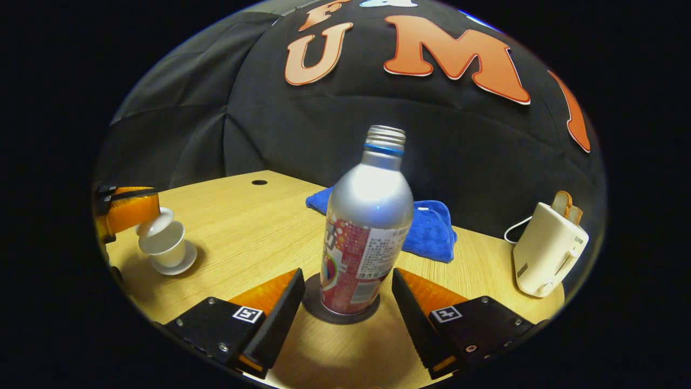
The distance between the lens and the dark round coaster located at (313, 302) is 0.17 m.
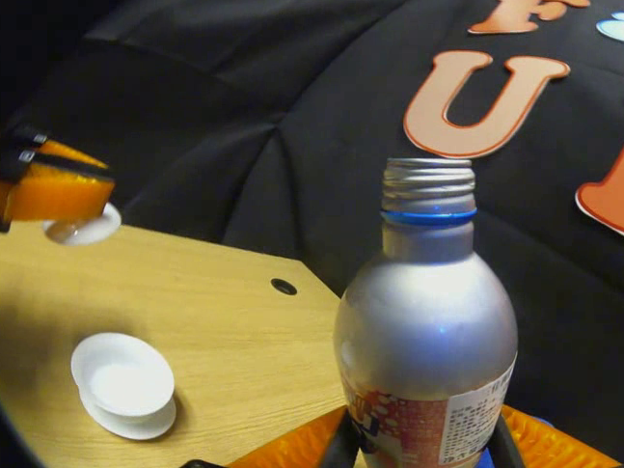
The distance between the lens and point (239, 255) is 0.76 m.
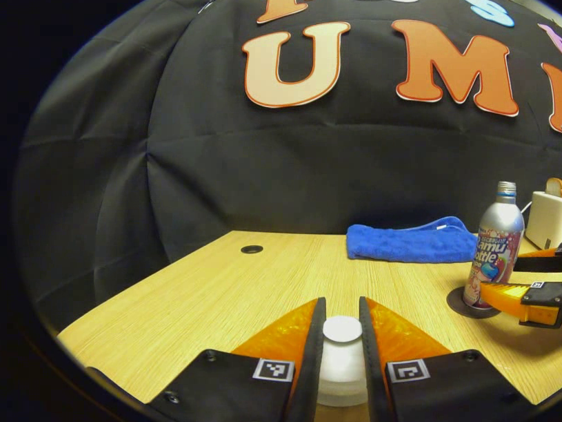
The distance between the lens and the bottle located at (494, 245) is 0.16 m.
